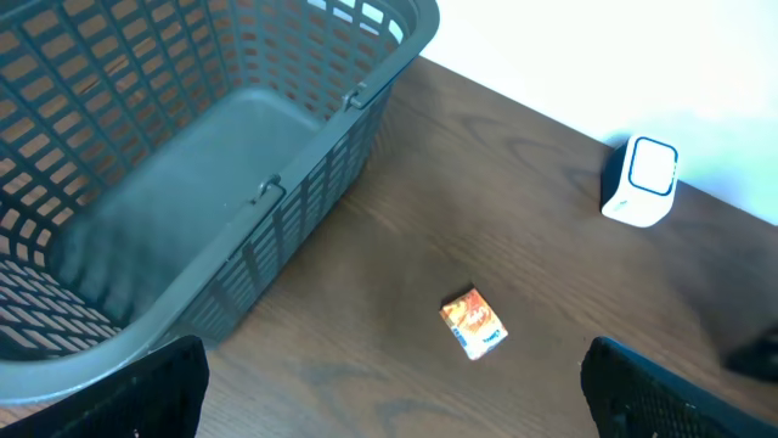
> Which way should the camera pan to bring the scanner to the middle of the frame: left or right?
right
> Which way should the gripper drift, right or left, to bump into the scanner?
right
